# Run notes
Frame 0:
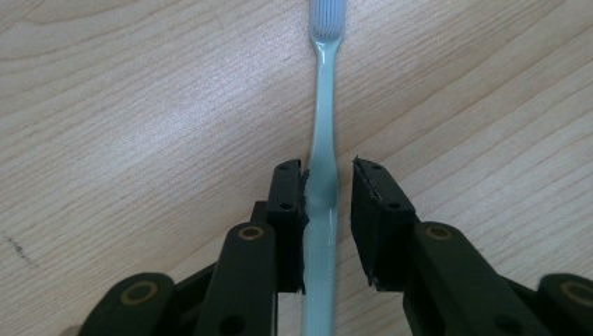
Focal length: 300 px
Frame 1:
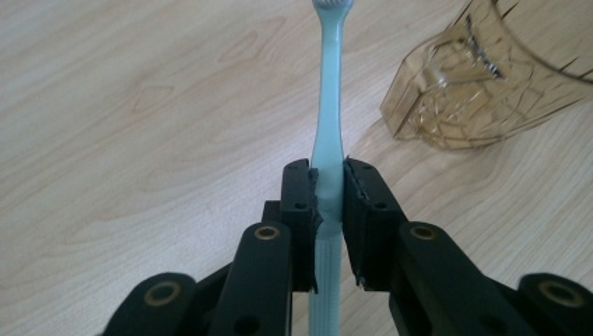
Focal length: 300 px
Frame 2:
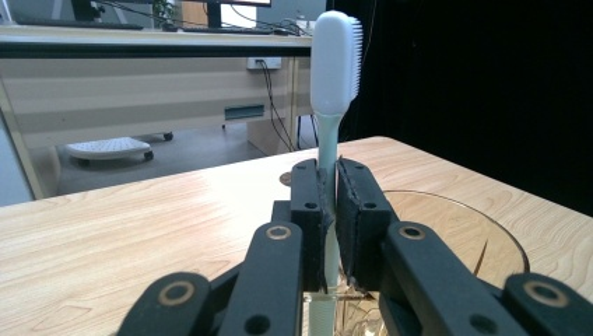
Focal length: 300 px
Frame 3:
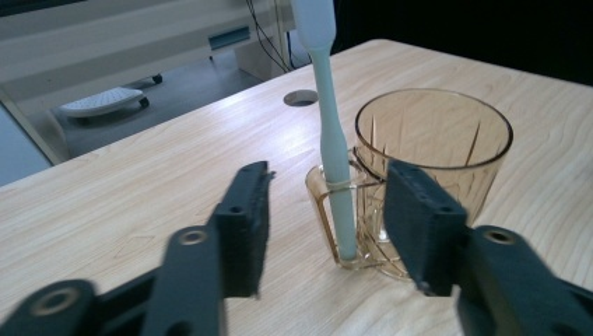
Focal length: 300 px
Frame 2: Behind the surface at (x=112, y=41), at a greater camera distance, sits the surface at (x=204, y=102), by 48 cm.
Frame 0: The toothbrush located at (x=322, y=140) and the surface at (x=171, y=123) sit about 6 cm from each other.
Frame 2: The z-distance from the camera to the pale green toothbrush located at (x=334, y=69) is 9 cm.
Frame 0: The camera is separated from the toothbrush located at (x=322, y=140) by 11 cm.
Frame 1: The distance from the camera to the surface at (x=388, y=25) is 24 cm.
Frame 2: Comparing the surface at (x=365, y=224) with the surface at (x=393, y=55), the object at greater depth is the surface at (x=393, y=55).
